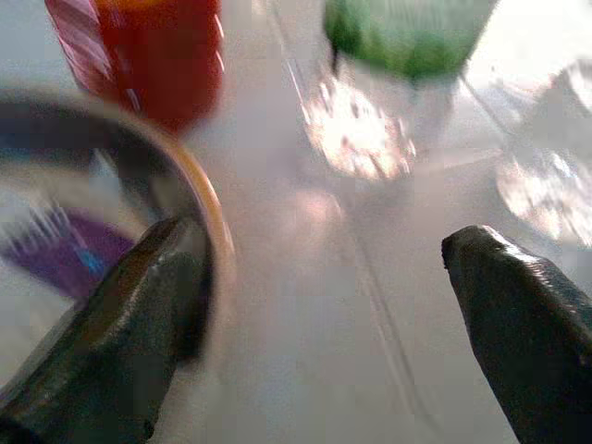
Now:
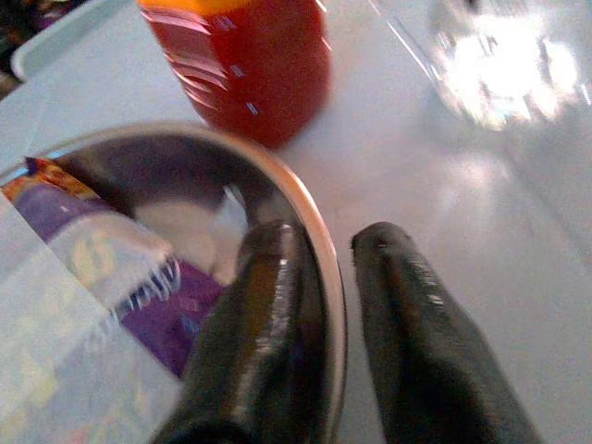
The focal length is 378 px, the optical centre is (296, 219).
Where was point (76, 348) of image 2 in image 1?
out of view
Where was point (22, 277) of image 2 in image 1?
out of view
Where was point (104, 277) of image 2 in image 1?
out of view
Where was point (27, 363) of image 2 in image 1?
out of view
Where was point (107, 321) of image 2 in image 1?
out of view
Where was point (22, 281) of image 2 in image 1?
out of view
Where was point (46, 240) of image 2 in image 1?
out of view
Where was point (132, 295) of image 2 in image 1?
out of view
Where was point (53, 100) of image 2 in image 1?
out of view
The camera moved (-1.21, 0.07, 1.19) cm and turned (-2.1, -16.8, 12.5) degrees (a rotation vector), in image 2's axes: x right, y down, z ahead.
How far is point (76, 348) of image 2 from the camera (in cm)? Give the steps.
Same point in image 1: out of view, so can't triangulate
Depth by eye: about 10.8 cm
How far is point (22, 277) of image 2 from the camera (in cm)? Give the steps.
Same point in image 1: out of view, so can't triangulate
Depth by eye: about 12.6 cm
